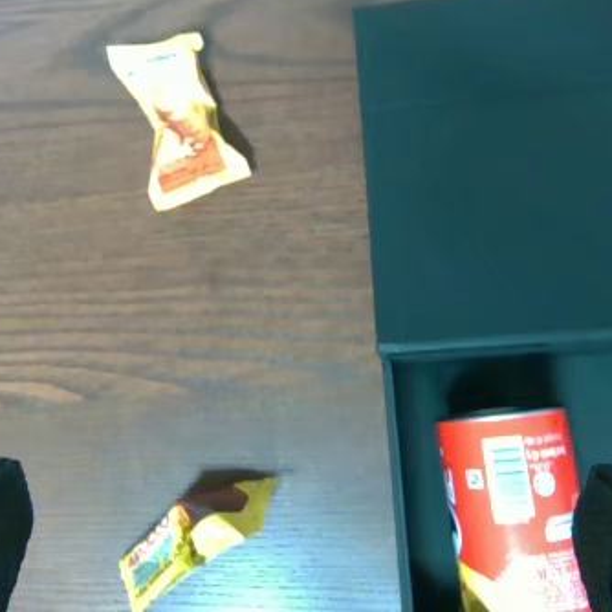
Which of the gripper's sides, left or right, faces away from the yellow biscuit packet at (196, 163) from the wrist camera's view?
Options: right | left
right
For the shortest reach from an image edge to the yellow biscuit packet at (196, 163), should the arm enter from the left or right edge?
Options: right | left
left
